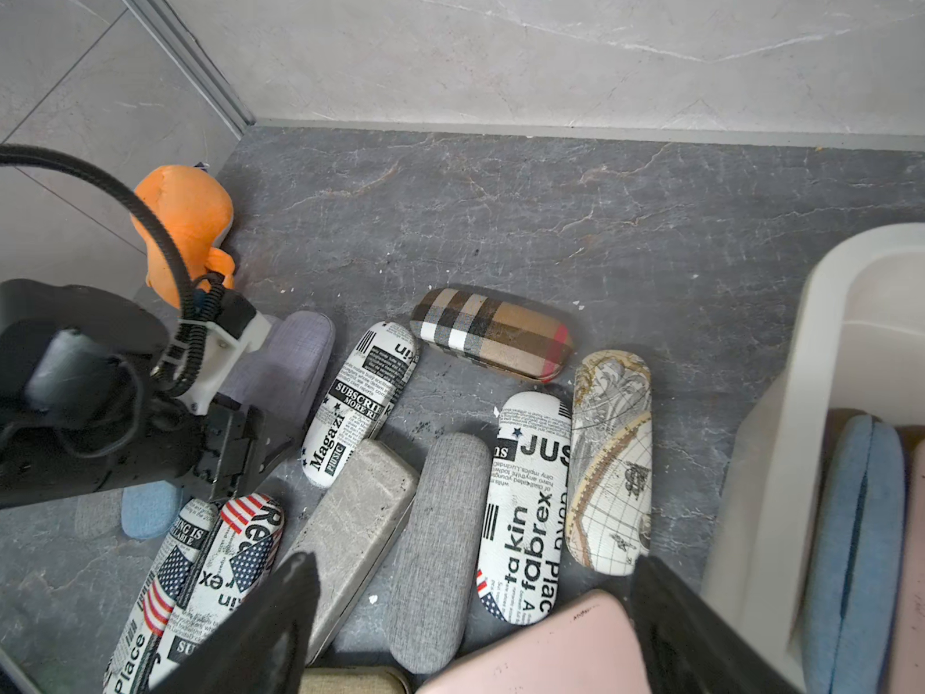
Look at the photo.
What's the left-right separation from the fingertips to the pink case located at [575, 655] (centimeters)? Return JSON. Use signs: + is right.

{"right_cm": 6.1}

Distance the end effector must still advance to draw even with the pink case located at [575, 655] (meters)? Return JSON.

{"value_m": 0.081}

